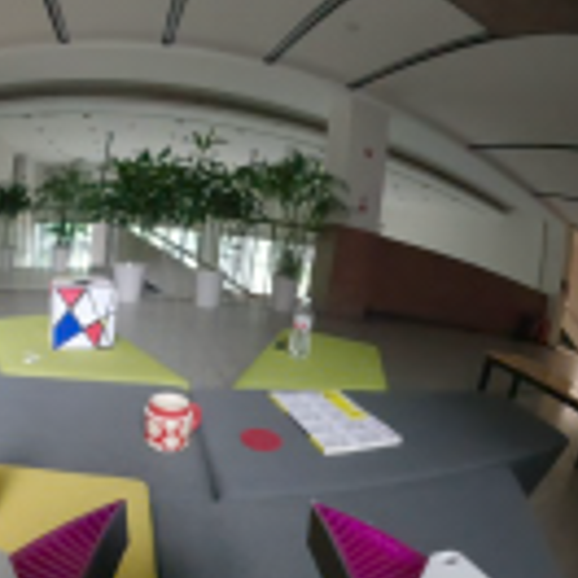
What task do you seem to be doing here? It isn't clear yet, but my open gripper is facing a mug and a few other items on a table, so I may be about to move one of them.
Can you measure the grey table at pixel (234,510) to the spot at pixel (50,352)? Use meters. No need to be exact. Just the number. 0.84
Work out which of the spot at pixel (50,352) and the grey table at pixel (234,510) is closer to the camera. grey table at pixel (234,510)
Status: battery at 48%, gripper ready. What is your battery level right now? My battery is at 48%.
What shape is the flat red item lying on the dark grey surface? It is round, like a disc.
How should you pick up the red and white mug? Grip it gently by the handle or around its sides and keep it upright in case there is liquid inside.
